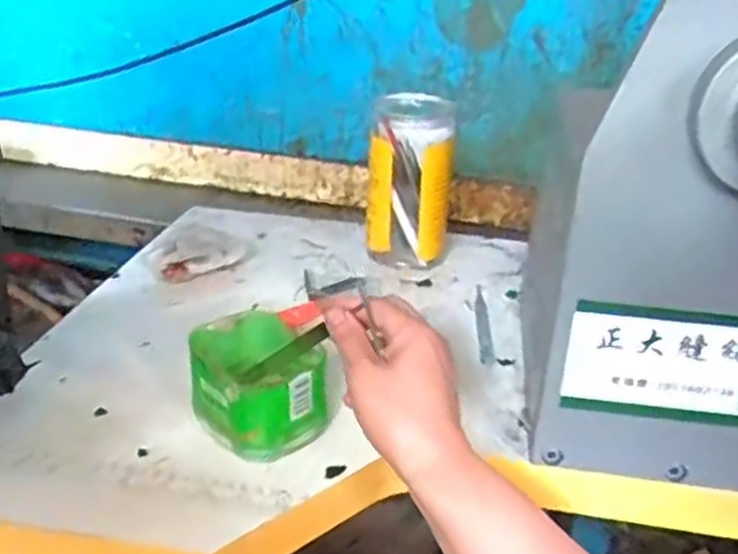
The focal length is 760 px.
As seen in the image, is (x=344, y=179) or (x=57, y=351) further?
(x=344, y=179)

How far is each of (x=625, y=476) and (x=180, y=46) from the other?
88.0cm

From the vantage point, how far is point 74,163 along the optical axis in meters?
1.198

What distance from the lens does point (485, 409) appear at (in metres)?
0.585

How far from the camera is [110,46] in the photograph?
1127 millimetres

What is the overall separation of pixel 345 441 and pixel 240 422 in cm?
7.4

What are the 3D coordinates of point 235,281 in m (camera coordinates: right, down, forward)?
(-0.135, 0.005, 0.776)

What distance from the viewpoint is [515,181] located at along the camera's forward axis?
1071 mm

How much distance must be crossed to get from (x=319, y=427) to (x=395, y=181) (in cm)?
33.0

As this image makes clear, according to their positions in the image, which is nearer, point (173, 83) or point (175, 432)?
point (175, 432)

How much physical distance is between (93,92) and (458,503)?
96.2 centimetres

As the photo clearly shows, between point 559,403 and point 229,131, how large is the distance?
791 mm

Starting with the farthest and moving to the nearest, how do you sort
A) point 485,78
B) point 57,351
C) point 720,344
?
point 485,78 → point 57,351 → point 720,344

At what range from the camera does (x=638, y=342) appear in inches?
18.57

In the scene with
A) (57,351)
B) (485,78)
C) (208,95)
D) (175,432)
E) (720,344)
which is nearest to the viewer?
(720,344)

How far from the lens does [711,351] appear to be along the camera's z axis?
0.467 metres

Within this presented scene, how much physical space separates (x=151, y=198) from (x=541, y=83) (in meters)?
0.582

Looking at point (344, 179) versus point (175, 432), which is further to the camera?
point (344, 179)

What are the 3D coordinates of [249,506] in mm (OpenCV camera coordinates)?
(-74, 142, 473)

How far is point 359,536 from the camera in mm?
1046

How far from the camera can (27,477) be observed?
1.634ft

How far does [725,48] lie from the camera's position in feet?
1.251

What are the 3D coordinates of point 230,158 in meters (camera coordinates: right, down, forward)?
(-0.206, -0.176, 1.135)
